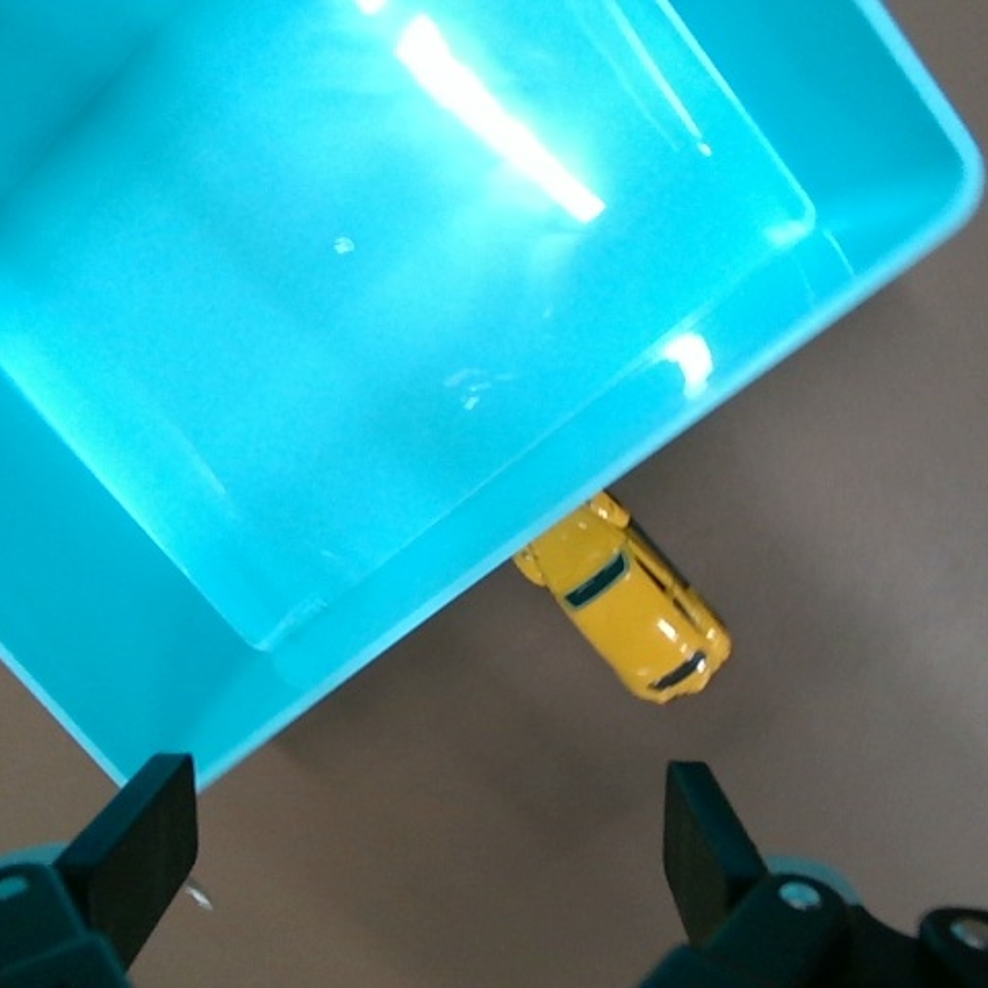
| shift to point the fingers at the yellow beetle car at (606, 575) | Right: 6 centimetres; up: 2 centimetres. |
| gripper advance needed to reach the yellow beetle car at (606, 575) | 15 centimetres. |
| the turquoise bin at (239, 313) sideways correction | Left: 9 centimetres. |
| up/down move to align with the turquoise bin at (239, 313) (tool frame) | Up: 13 centimetres. |
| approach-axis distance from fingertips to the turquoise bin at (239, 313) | 18 centimetres. |
